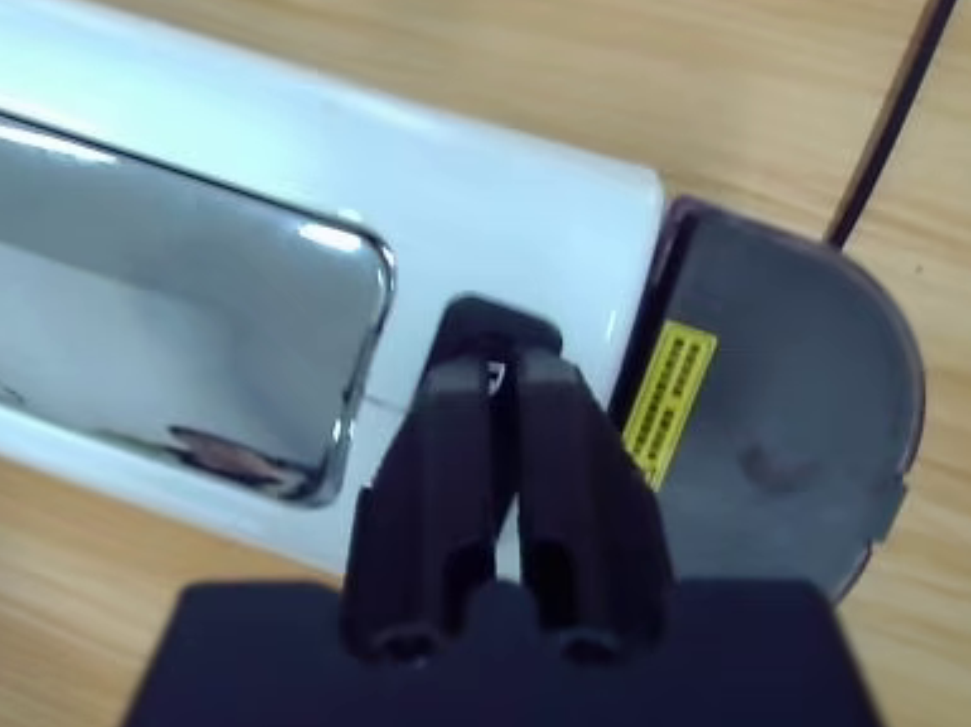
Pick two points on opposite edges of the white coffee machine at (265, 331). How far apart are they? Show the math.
Real size ≈ 9.0 cm
Edges: (207, 526), (340, 81)
Size in the image = √((340 − 207)² + (526 − 81)²) = 464 px
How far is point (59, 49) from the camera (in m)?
0.137
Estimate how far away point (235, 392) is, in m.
0.132
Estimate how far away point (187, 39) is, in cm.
14.9
